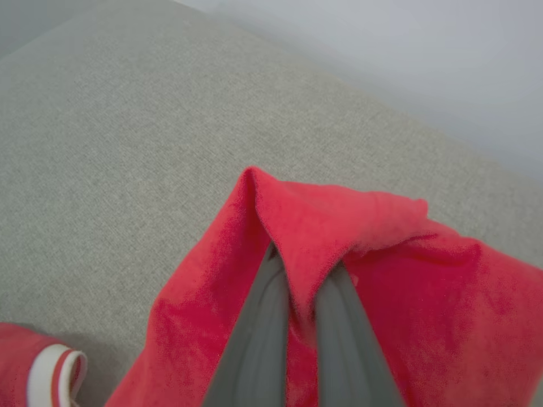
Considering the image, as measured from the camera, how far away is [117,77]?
304mm

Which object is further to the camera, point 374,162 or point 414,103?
point 414,103

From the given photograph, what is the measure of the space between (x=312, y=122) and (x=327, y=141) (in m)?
0.027

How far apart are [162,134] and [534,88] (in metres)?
0.388

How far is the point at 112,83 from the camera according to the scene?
0.300 meters

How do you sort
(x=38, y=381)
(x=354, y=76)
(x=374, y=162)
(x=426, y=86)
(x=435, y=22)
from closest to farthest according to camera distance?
(x=38, y=381) < (x=374, y=162) < (x=435, y=22) < (x=426, y=86) < (x=354, y=76)

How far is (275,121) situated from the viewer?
10.05 inches

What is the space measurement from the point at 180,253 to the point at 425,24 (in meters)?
0.360

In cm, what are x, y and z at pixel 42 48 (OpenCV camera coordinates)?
(-28.8, -19.4, 35.7)

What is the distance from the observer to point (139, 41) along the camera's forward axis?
1.114 ft

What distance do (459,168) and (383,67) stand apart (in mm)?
229

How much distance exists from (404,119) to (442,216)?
0.107m

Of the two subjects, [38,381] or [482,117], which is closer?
[38,381]

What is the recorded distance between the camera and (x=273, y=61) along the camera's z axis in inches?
12.10

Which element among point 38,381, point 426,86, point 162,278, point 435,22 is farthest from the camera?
point 426,86

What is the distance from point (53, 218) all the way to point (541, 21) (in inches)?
18.20

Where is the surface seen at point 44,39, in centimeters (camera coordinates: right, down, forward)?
(-29.6, -21.4, 37.0)

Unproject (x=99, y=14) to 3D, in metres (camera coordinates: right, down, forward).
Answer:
(-0.236, -0.259, 0.387)

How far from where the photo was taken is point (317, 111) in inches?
10.33

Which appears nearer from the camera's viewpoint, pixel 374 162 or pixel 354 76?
pixel 374 162

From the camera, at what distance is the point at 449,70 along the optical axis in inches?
12.47

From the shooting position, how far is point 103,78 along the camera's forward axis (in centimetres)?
30.5

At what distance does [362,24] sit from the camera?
356 millimetres
